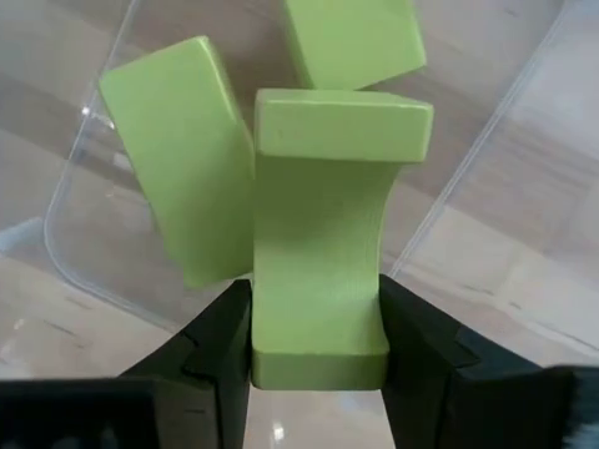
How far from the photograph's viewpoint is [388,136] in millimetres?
73

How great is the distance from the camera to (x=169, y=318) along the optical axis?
6.00 inches

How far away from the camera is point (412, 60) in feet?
0.31

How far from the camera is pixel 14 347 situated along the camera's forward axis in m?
0.15

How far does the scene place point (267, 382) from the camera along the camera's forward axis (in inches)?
3.35

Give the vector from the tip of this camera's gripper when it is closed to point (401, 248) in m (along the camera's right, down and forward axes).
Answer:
(0.034, -0.010, 0.041)

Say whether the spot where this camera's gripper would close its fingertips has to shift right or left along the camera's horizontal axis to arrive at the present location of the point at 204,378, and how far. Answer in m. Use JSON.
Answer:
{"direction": "left", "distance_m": 0.017}

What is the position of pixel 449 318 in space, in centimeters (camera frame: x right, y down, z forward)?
(2.9, 1.8, 8.1)

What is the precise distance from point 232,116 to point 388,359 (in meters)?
0.07

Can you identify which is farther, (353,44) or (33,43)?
(33,43)

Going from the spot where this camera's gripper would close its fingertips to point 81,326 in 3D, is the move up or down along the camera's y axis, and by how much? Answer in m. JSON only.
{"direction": "down", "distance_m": 0.021}

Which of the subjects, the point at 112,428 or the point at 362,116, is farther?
the point at 362,116

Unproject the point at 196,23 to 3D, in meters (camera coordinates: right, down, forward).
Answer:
(-0.033, -0.063, 0.125)

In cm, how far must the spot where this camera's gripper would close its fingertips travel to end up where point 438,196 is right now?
6.5

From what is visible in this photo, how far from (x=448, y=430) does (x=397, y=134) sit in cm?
4.9

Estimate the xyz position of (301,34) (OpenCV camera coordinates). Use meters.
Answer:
(0.000, -0.043, 0.092)

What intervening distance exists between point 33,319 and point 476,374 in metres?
0.16

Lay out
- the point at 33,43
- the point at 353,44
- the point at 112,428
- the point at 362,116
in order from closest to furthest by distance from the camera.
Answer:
1. the point at 112,428
2. the point at 362,116
3. the point at 353,44
4. the point at 33,43

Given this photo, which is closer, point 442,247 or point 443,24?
point 443,24

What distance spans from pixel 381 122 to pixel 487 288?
0.359ft

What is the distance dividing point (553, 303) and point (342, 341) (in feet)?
0.38

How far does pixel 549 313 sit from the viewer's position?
6.36 inches

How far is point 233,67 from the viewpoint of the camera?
0.13 metres

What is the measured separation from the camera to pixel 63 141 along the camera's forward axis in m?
0.13

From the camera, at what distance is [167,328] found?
15.4 centimetres

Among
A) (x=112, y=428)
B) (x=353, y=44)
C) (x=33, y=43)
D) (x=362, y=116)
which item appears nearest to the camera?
(x=112, y=428)

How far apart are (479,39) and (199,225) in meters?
0.11
